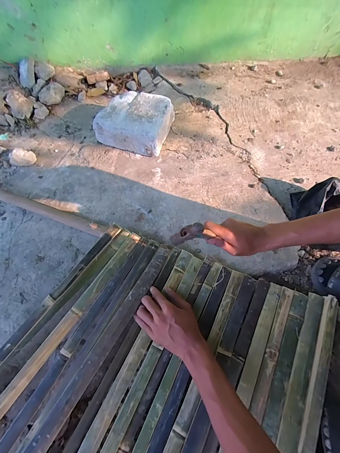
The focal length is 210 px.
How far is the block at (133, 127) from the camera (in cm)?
73.2
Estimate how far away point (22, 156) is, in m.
0.714
